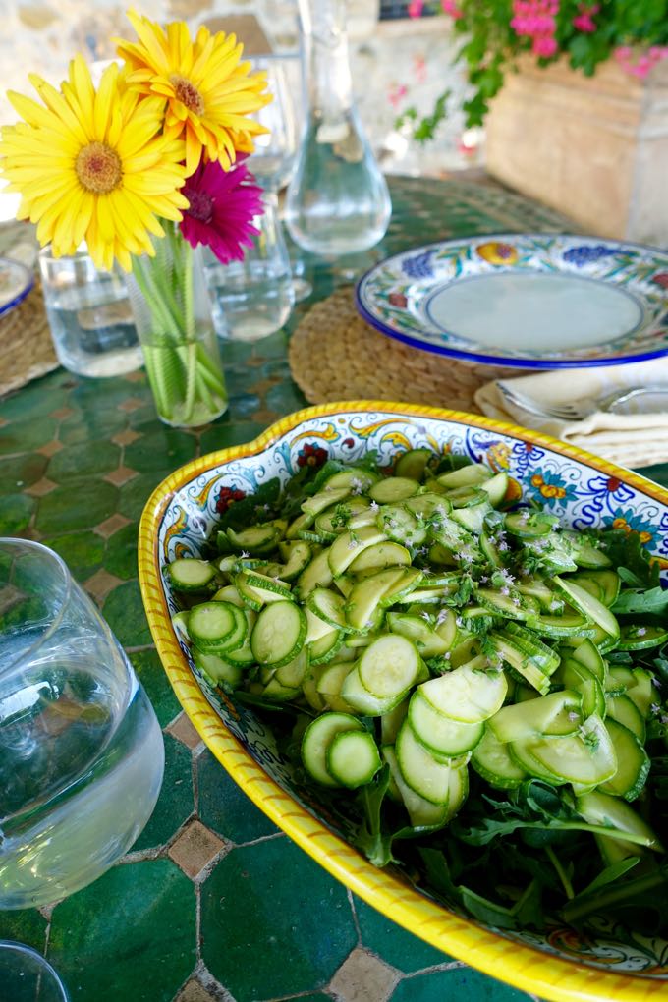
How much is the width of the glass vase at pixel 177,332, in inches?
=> approximately 2.1 in
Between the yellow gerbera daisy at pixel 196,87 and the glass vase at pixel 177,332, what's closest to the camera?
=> the yellow gerbera daisy
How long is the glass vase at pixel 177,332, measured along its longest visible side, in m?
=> approximately 0.147 m
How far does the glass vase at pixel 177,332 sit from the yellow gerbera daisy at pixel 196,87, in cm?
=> approximately 17.1 cm
